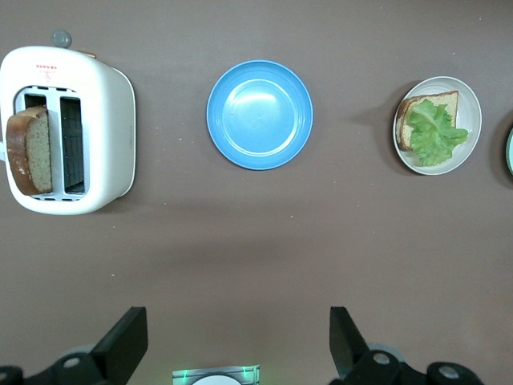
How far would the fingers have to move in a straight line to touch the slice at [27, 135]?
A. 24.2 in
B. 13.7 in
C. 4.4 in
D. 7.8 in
B

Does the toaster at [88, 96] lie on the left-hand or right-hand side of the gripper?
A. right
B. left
B

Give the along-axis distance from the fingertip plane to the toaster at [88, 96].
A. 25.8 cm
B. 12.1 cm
A

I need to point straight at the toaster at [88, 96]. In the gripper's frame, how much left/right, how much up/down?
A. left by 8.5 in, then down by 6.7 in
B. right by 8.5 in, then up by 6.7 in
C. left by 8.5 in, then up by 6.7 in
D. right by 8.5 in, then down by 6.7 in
C

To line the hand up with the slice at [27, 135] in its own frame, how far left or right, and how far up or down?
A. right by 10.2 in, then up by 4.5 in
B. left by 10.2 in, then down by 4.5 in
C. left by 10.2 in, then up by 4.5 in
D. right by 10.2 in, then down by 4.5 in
C

